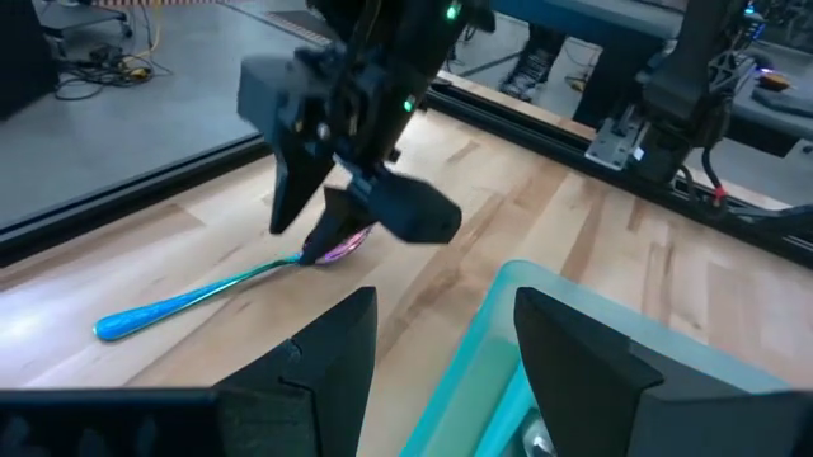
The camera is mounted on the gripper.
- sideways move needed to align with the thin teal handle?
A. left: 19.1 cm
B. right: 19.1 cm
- A
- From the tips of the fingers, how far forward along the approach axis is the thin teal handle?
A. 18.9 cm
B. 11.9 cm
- B
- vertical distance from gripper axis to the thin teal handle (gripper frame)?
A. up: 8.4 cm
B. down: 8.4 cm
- B
